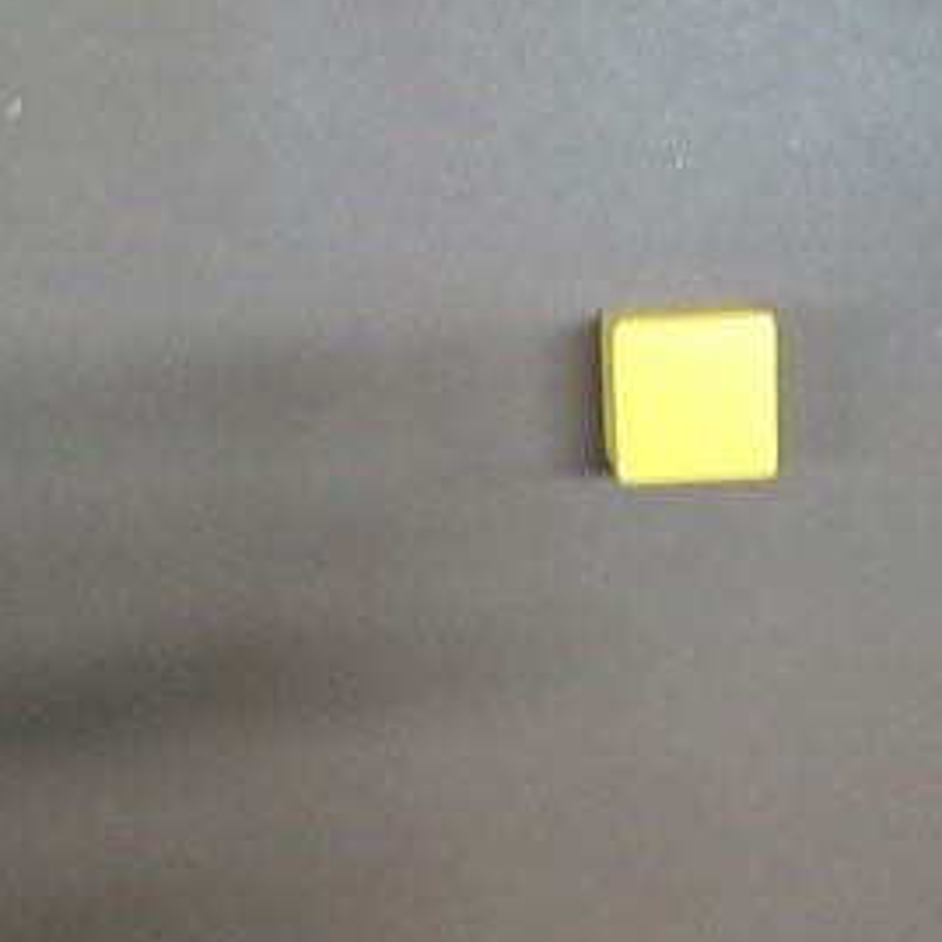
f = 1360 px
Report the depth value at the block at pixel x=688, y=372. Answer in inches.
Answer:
Roughly 16.3 in.
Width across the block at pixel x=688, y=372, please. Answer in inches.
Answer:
Roughly 2.1 in.
